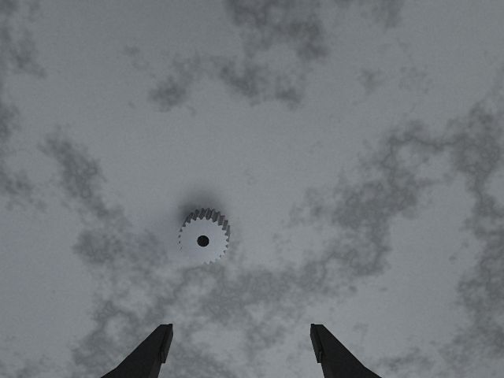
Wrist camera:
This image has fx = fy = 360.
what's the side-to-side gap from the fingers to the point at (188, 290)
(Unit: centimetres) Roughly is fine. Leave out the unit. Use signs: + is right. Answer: -4
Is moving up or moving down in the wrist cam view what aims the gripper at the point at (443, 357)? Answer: down
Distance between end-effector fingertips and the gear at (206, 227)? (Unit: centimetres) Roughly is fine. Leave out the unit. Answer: 10
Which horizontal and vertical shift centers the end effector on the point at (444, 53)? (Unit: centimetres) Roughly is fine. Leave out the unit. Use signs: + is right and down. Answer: 12, -11
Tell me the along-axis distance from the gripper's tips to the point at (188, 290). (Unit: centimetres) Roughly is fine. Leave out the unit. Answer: 12
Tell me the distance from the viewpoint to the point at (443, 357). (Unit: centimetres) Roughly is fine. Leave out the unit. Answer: 28
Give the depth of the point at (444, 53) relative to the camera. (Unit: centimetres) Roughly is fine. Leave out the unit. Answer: 22
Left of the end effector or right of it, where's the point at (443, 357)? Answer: right
